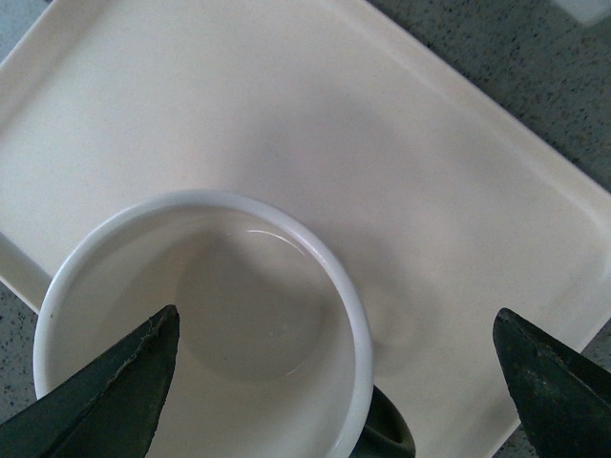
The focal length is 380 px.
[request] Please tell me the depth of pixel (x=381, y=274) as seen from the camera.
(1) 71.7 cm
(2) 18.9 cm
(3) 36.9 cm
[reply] 2
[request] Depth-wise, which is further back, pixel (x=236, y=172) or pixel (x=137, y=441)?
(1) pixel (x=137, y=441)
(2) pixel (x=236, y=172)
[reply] 2
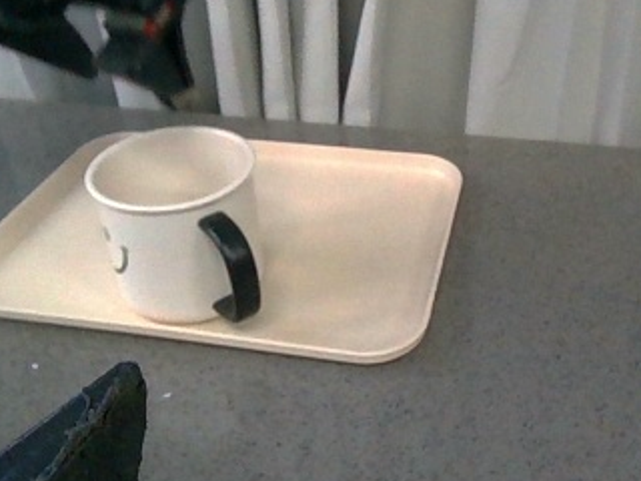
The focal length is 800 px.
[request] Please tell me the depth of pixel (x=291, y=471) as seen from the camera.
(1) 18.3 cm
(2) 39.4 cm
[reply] 2
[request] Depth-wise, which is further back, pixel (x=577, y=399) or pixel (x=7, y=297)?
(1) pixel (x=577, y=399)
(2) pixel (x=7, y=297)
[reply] 2
